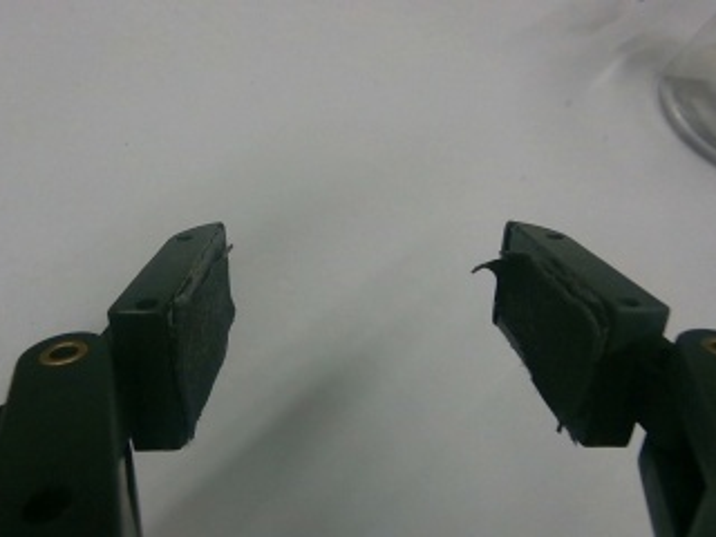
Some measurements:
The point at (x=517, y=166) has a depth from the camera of 0.199 m.
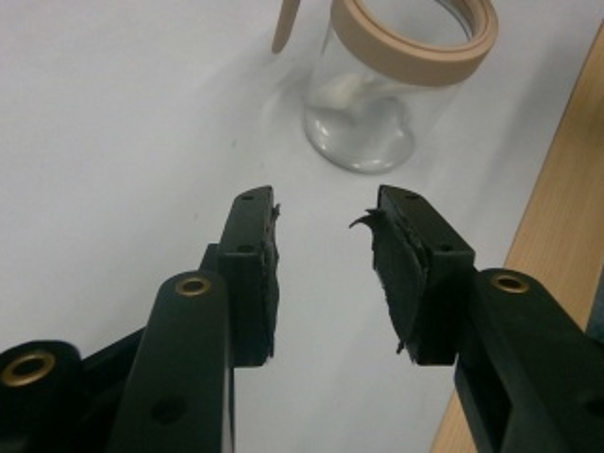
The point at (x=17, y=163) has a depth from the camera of 0.216 m.
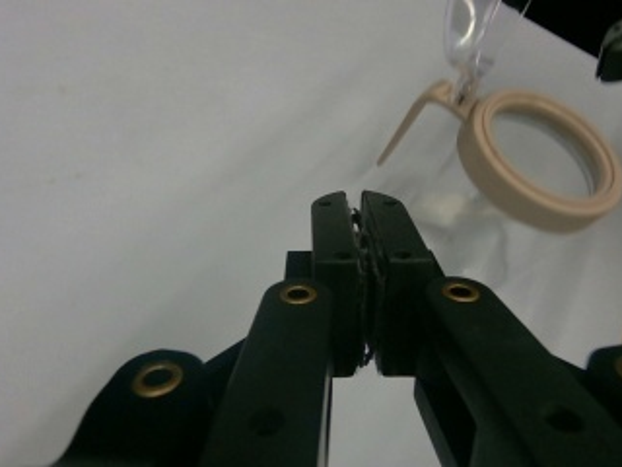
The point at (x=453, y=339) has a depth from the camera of 0.064 m.
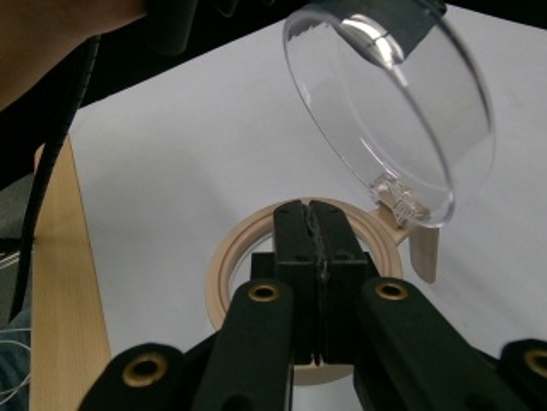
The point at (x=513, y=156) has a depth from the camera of 0.284 m.
